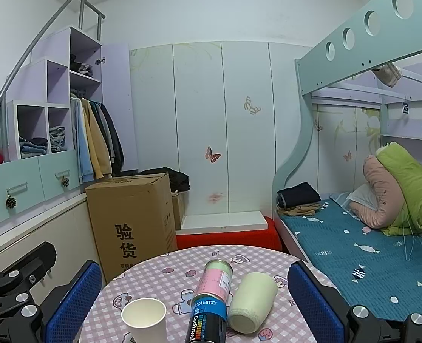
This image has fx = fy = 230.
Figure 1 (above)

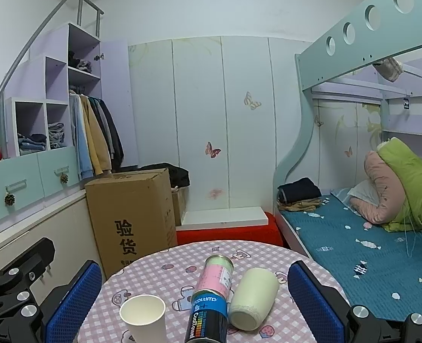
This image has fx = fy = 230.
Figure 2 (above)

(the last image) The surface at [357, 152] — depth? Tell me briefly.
The surface at [357, 152] sits 6.0 feet from the camera.
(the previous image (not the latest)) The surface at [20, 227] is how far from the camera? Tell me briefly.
The surface at [20, 227] is at a depth of 2.4 feet.
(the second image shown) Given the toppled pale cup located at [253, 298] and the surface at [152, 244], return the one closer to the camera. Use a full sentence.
Of the toppled pale cup located at [253, 298] and the surface at [152, 244], the camera is closer to the toppled pale cup located at [253, 298].
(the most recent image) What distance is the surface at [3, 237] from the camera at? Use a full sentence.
The range from the camera to the surface at [3, 237] is 2.0 feet.
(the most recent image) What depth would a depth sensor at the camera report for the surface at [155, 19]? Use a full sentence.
As far as I can tell, the surface at [155, 19] is 5.5 feet from the camera.
